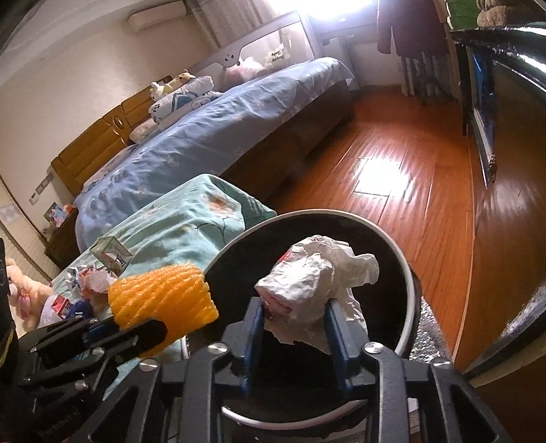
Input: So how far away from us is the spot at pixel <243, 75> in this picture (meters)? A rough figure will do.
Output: Roughly 1.91m.
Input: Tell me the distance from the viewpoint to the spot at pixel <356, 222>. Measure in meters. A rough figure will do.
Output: The camera is 0.20m from the spot at pixel <356, 222>.
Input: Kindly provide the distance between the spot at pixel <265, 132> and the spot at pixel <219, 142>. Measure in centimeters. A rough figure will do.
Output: My estimate is 24cm.
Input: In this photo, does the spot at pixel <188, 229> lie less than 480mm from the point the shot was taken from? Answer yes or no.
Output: yes
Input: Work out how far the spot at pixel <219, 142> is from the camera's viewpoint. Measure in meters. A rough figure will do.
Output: Its depth is about 0.80m.
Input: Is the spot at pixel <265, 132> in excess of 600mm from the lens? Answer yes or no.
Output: yes
